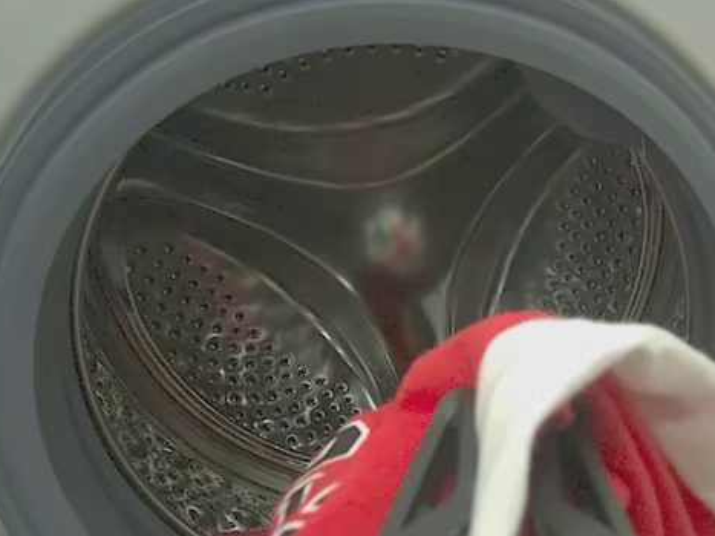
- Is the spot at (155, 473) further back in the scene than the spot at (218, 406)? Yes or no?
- No
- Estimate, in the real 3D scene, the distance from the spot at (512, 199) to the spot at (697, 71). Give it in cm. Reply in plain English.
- 30.7cm
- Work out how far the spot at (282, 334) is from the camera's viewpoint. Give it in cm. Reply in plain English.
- It's 65.2cm away.
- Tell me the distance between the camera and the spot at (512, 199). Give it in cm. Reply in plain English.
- Close to 55.4cm.
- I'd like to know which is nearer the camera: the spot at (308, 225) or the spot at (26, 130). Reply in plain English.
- The spot at (26, 130) is nearer.
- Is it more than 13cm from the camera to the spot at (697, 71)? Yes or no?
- Yes
